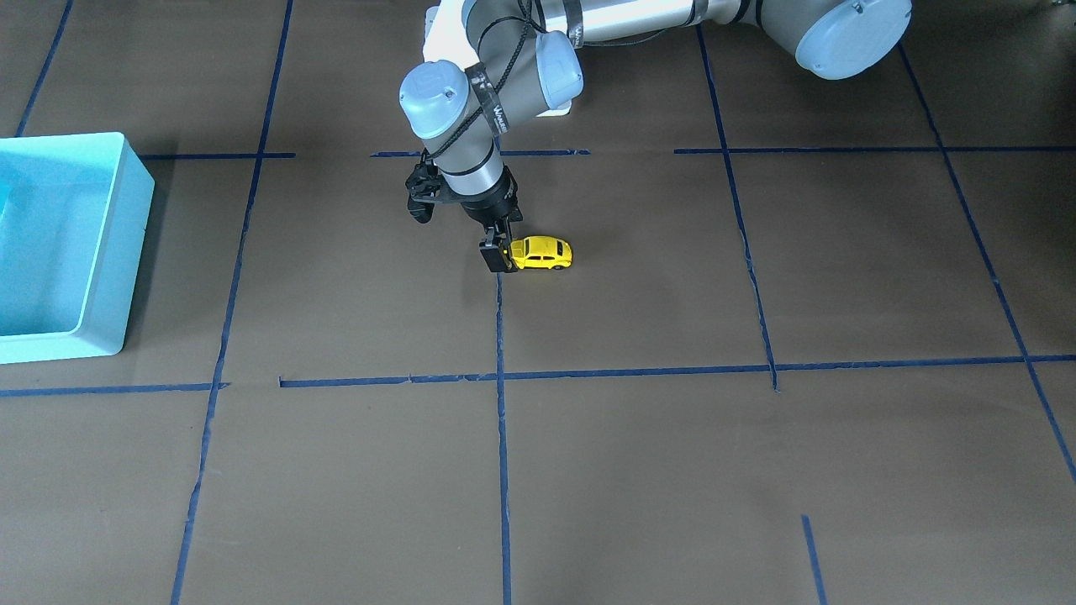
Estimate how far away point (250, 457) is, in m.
0.775
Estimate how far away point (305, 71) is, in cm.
105.4
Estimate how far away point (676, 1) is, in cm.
74.3
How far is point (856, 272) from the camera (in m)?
0.928
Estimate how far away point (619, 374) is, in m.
0.846
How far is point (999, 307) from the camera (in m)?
0.916
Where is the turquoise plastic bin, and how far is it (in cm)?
(76, 209), 91.0 cm
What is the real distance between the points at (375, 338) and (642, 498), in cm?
43.8
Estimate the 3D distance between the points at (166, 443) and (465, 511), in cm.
41.3
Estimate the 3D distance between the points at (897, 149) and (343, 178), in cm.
96.8
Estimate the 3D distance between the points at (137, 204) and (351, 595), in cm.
65.2
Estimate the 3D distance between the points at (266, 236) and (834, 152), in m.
0.970
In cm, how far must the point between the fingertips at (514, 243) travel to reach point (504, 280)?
5.8
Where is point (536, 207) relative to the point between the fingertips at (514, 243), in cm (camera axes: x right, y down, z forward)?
3.4, -6.5, 6.2
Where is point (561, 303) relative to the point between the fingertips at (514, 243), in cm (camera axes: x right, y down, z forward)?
7.3, 9.3, -0.8
